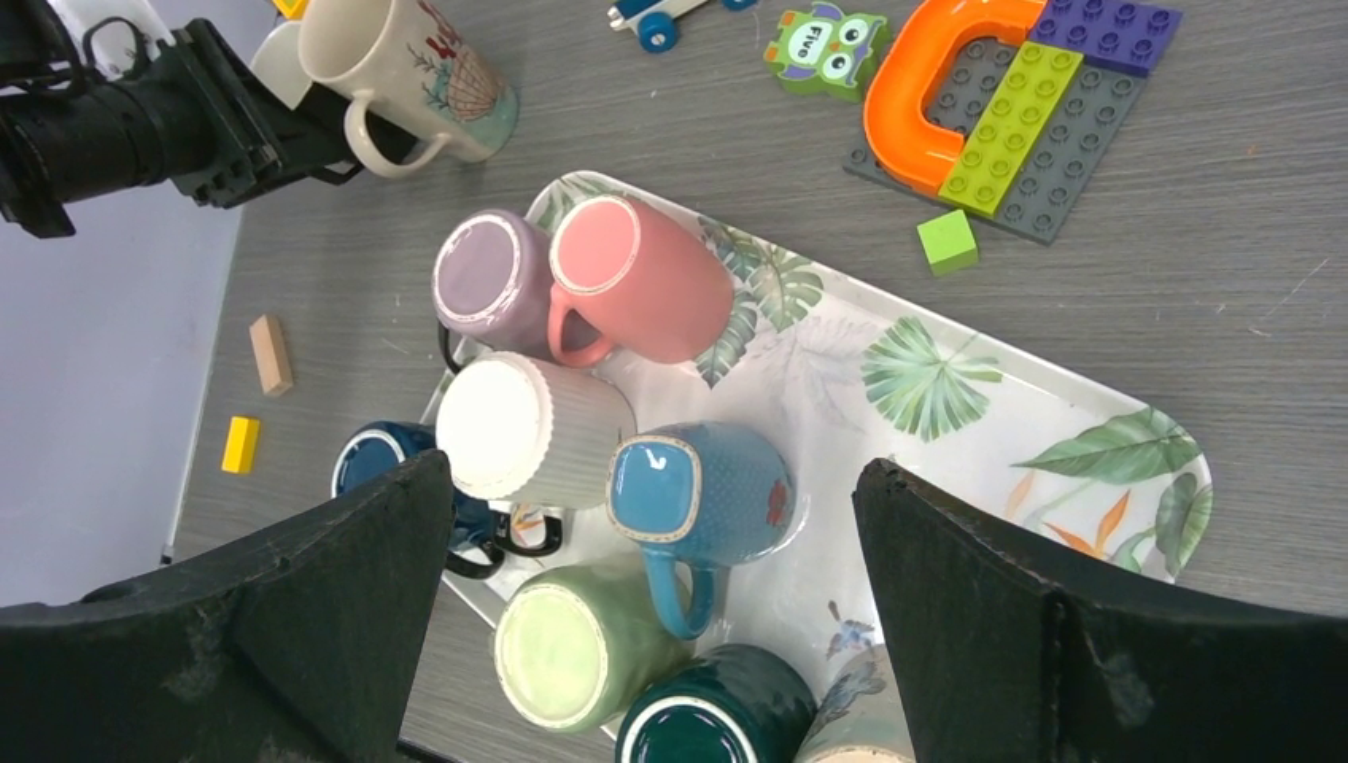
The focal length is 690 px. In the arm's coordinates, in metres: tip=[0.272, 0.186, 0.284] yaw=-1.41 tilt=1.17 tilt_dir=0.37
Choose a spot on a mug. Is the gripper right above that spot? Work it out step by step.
Mug: at (700, 476)
Spot straight below the gripper: (872, 524)
Gap right in the image ≈ -0.057 m
Gap up in the image ≈ 0.019 m
Image right, in the arm's axes = (cos(yaw), sin(yaw)) = (cos(-1.41), sin(-1.41)) = (0.160, -0.987)
Image up, in the arm's axes = (-sin(yaw), cos(yaw)) = (0.987, 0.160)
Move = gap right · image right + gap up · image up = -0.057 · (0.160, -0.987) + 0.019 · (0.987, 0.160) = (0.010, 0.059) m
New position = tip + move = (0.272, 0.186) + (0.010, 0.059) = (0.282, 0.245) m
Length of the move = √(0.010² + 0.059²) = 0.060 m
Lined up (within 0.02 m)? 0.060 ≥ 0.02, so no
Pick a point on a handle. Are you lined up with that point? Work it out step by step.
Handle: at (367, 151)
Spot straight below the gripper: (872, 524)
Gap right in the image ≈ -0.287 m
Gap up in the image ≈ 0.247 m
Image right, in the arm's axes = (cos(yaw), sin(yaw)) = (cos(-1.41), sin(-1.41)) = (0.160, -0.987)
Image up, in the arm's axes = (-sin(yaw), cos(yaw)) = (0.987, 0.160)
Move = gap right · image right + gap up · image up = -0.287 · (0.160, -0.987) + 0.247 · (0.987, 0.160) = (0.198, 0.323) m
New position = tip + move = (0.272, 0.186) + (0.198, 0.323) = (0.470, 0.509) m
Length of the move = √(0.198² + 0.323²) = 0.379 m
Lined up (within 0.02 m)? 0.379 ≥ 0.02, so no
